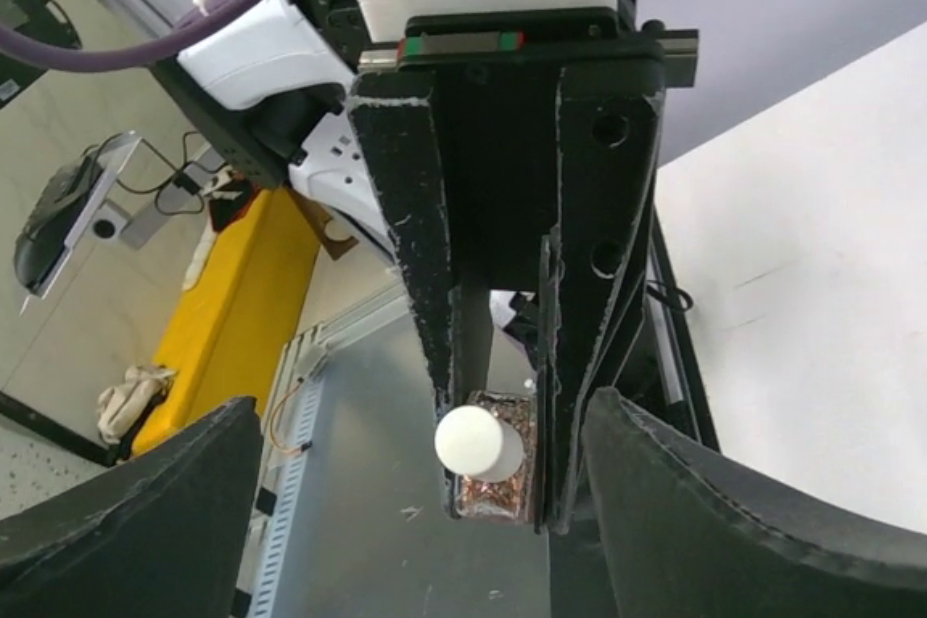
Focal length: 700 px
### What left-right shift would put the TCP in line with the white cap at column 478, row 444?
12 millimeters right

